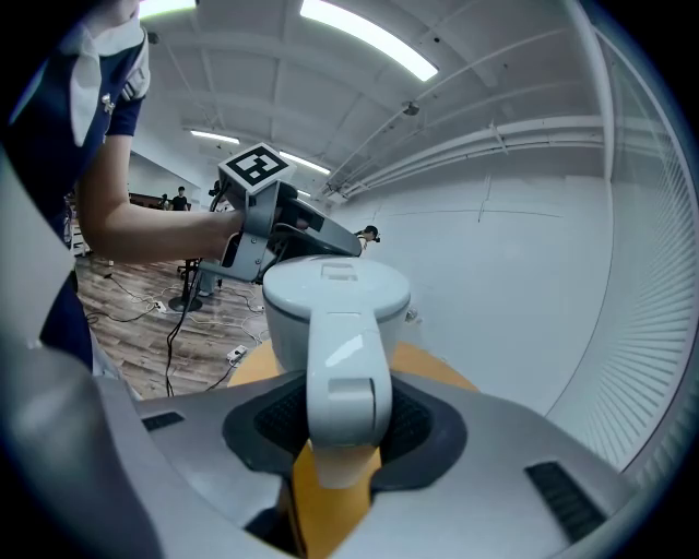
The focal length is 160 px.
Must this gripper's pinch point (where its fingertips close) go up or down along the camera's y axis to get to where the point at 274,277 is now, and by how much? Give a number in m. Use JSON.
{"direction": "up", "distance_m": 0.055}

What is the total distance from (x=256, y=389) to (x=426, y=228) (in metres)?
2.31

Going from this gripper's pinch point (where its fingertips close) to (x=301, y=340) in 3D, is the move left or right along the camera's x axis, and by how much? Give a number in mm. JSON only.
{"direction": "left", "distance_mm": 26}

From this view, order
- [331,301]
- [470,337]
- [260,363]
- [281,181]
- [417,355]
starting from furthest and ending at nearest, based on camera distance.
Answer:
[470,337] → [417,355] → [260,363] → [281,181] → [331,301]

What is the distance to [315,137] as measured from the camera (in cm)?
253.7

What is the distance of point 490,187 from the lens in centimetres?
130.5

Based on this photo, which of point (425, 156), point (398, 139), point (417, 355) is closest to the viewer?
point (417, 355)

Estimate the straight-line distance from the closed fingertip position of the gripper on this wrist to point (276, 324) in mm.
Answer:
52

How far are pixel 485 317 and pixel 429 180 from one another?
78.29 inches

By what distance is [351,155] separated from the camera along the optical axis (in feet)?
8.66

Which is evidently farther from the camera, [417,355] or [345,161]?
[345,161]

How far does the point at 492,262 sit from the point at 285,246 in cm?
174.6

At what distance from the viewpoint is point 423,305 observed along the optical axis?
1804mm

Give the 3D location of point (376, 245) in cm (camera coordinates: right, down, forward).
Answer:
(44.9, -62.1, 283.5)

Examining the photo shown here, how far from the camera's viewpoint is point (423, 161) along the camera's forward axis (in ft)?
5.61

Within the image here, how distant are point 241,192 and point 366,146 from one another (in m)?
3.33

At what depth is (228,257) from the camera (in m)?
0.15

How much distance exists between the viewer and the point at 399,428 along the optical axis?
0.06 metres

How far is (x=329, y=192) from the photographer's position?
417.7cm

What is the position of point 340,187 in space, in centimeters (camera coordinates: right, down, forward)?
(-26.0, -233.3, 379.9)

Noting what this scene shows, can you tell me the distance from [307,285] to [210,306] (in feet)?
8.06

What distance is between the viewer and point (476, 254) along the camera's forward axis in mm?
1386

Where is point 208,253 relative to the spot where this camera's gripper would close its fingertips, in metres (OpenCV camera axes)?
(-0.165, -0.085, 0.055)

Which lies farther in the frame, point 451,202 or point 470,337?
point 451,202

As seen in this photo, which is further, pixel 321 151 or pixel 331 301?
pixel 321 151

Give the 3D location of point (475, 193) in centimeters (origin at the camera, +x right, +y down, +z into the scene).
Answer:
(140.1, -97.4, 146.5)

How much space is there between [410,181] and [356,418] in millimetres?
3068
